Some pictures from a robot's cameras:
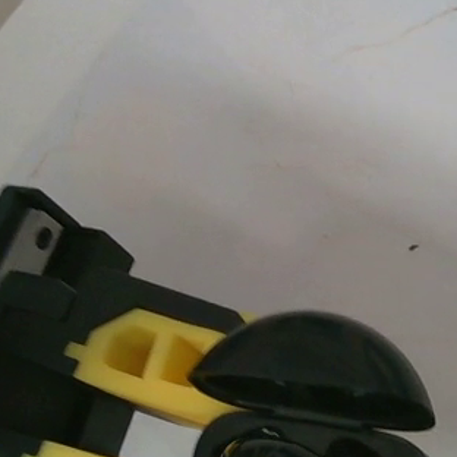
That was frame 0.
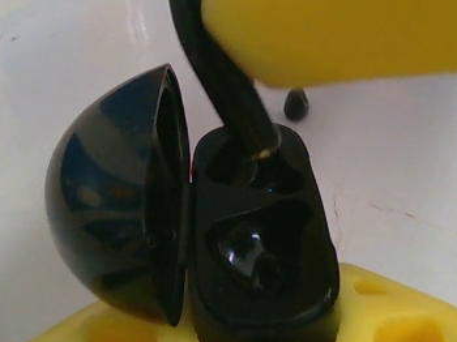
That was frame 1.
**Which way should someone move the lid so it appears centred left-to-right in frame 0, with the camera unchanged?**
Left

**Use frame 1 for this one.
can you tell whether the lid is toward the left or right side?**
Left

